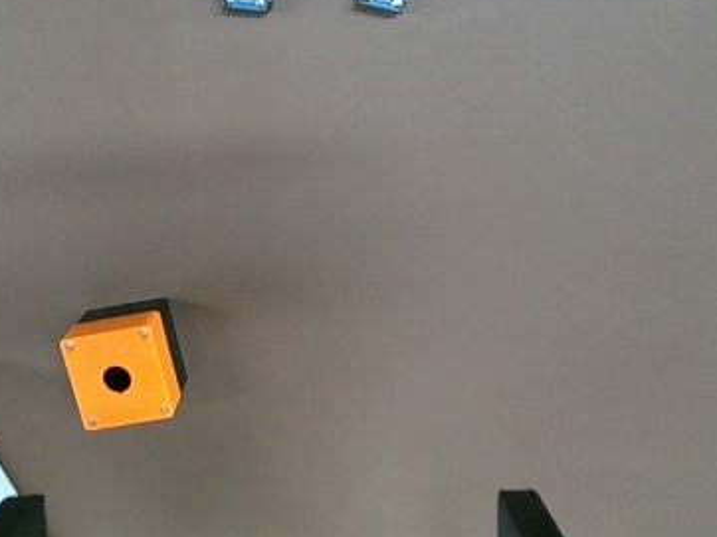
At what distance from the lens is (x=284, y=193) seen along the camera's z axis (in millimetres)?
607

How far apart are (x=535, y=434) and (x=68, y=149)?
0.458 metres

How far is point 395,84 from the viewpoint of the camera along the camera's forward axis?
582mm

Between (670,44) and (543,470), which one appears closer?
(670,44)

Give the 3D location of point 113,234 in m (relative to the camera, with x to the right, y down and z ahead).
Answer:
(-0.199, -0.027, 0.614)

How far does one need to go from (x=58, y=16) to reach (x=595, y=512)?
615mm

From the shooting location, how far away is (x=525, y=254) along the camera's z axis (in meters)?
0.627

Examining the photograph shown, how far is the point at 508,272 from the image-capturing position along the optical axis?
632mm

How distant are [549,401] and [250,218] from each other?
0.298m

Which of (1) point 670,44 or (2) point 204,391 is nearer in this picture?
(1) point 670,44

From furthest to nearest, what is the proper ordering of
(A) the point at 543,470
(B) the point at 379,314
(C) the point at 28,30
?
(A) the point at 543,470 > (B) the point at 379,314 > (C) the point at 28,30

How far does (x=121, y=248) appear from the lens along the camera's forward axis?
617 millimetres

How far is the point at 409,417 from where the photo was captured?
670 mm

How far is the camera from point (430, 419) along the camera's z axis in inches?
26.44

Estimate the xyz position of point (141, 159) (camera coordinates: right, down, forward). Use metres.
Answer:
(-0.172, -0.086, 0.595)

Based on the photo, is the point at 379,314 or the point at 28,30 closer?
the point at 28,30

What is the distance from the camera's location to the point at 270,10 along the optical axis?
0.563 meters

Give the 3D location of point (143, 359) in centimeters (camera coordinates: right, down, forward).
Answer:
(-16.4, 6.9, 58.1)

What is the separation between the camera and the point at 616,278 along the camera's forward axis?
2.086ft

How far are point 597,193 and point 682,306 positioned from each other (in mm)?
123

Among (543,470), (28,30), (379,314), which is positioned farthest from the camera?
(543,470)

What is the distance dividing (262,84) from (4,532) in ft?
1.591

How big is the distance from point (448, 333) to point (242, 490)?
232 mm
